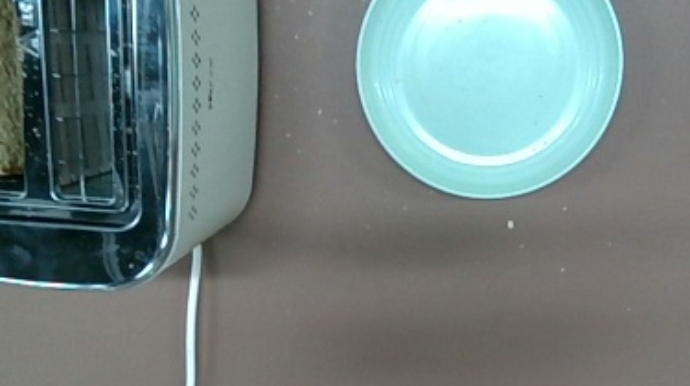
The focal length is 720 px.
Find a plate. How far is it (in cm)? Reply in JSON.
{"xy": [492, 52], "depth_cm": 54.9}
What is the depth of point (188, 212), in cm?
43.2
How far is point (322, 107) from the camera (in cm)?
56.9
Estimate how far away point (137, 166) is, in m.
0.401
